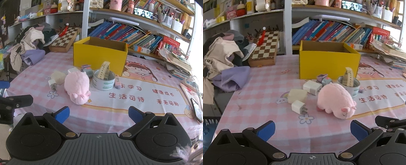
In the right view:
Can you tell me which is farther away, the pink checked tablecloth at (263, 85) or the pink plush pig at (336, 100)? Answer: the pink checked tablecloth
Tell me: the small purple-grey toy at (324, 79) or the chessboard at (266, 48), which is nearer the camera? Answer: the small purple-grey toy
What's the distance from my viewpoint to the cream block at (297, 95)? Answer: about 33.5 cm
